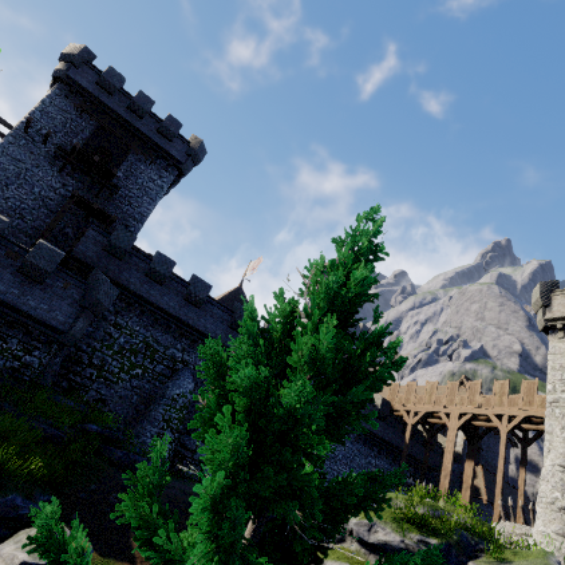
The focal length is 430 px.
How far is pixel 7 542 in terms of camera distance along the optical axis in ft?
36.1

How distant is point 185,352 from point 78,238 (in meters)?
9.92

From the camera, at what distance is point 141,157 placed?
32177 millimetres

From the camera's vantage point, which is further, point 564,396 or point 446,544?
point 564,396

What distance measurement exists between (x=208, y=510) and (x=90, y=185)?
2987 cm

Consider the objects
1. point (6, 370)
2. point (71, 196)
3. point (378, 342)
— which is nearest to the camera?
point (378, 342)

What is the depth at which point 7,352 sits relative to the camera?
21.3 m

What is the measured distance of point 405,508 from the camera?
15.2 m

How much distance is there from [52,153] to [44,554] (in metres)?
30.0

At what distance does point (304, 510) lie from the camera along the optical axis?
167 inches

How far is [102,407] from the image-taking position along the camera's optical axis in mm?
24138

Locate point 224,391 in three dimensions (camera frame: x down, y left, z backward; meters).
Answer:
(1.16, 0.62, -4.63)

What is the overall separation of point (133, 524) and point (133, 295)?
2403 centimetres

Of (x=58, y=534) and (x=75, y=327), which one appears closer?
(x=58, y=534)

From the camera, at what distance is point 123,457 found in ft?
67.9

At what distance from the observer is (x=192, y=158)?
34.1 m

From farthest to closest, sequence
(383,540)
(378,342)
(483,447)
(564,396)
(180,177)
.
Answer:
(483,447), (180,177), (564,396), (383,540), (378,342)

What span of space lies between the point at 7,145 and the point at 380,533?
2954 centimetres

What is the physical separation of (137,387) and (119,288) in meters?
6.29

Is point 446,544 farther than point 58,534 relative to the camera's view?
Yes

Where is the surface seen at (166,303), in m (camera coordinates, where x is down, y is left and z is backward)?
(1.34, 7.69, -28.76)

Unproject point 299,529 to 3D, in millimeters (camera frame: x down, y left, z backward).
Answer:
(2931, -203, -5192)

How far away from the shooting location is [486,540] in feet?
48.1
